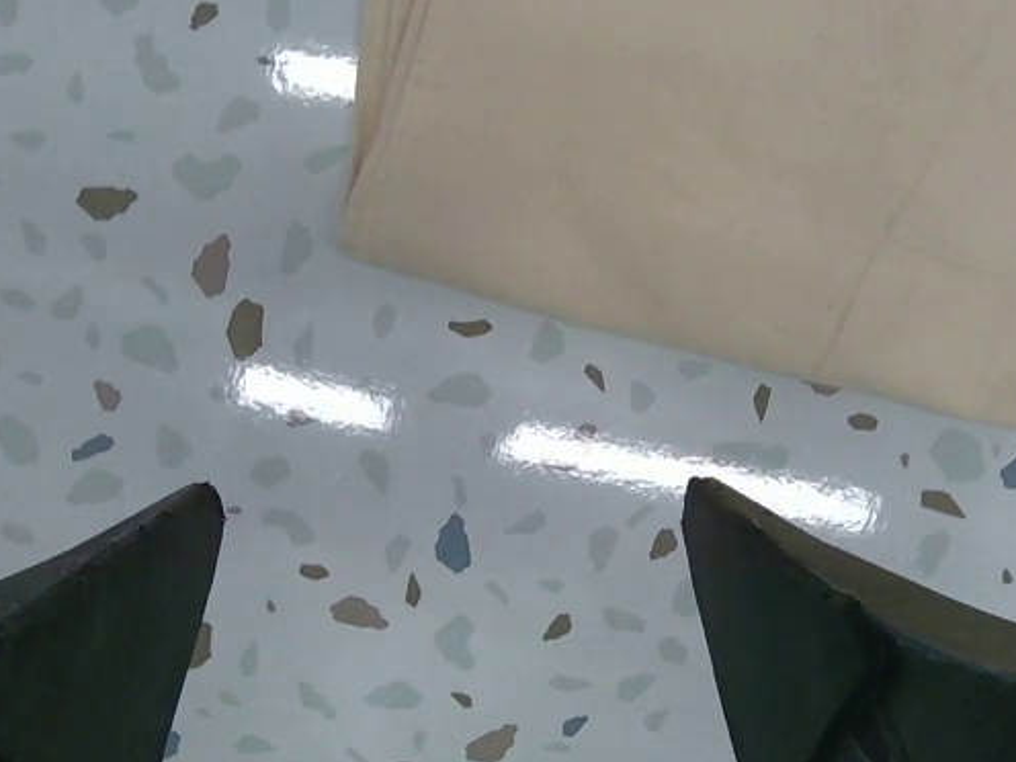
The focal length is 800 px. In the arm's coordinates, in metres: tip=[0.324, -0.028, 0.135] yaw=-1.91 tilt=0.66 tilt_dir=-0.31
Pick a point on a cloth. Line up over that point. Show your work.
Cloth: pixel (767, 117)
Where the gripper would land: (475, 366)
Offset right in the picture ≈ 0.092 m
Offset up in the picture ≈ 0.081 m
Picture right, in the arm's axes = (cos(yaw), sin(yaw)) = (cos(-1.91), sin(-1.91)) = (-0.333, -0.943)
Picture up, in the arm's axes = (-sin(yaw), cos(yaw)) = (0.943, -0.333)
Move = offset right × picture right + offset up × picture up = 0.092 × (-0.333, -0.943) + 0.081 × (0.943, -0.333) = (0.046, -0.114) m
Target = tip + move = (0.324, -0.028) + (0.046, -0.114) = (0.370, -0.142) m
Distance to move = √(0.046² + (-0.114)²) = 0.123 m
Lined up before moving (within 0.02 m)? 0.123 ≥ 0.02, so no
